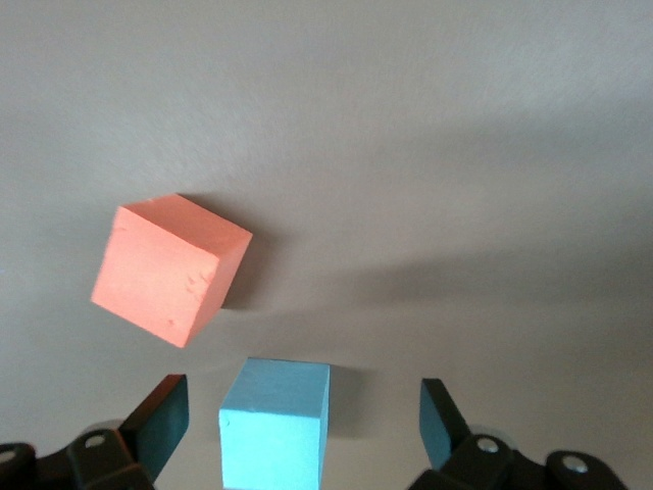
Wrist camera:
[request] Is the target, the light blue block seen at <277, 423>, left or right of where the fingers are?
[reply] Should be left.
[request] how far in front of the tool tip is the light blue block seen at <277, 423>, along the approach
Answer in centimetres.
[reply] 6.5 cm forward.
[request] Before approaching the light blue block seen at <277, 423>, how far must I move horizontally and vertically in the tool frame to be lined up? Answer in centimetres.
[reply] Shift 2.1 cm left and 4.6 cm down.
